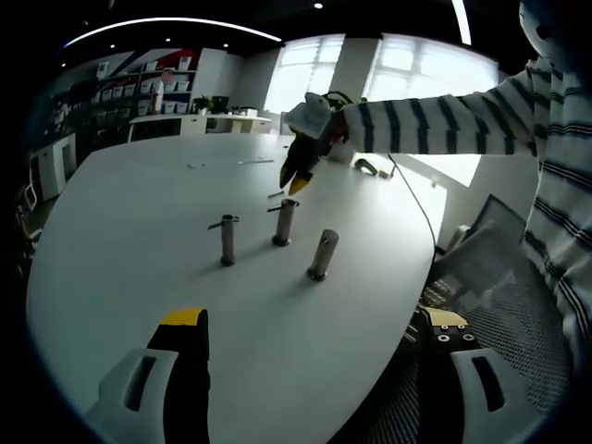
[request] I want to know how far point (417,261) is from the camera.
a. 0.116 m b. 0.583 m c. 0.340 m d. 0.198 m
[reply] c
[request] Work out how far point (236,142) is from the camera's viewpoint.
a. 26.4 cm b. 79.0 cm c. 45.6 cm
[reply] b
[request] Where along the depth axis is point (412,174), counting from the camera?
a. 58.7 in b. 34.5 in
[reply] a
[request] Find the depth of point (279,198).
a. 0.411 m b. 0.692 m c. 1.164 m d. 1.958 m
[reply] a
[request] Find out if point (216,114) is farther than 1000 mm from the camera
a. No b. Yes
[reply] b
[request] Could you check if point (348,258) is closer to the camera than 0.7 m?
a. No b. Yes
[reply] b
